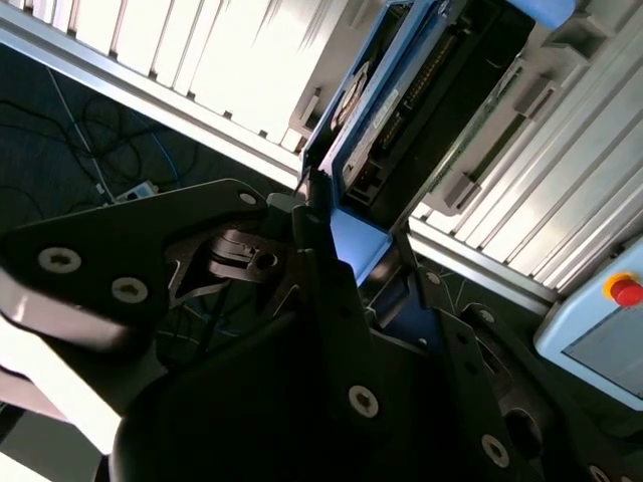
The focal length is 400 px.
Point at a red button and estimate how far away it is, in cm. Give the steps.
Location: (626, 291)
Endpoints: (626, 279), (626, 306)
Apparent size = 306 − 279 = 27 px
Real size ≈ 2.9 cm
Distance = focal length × real size / apparent size = 400 × 2.9 / 27 = 43.0 cm
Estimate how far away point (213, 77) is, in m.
0.383
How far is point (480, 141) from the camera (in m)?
0.396
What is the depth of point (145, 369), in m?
0.067
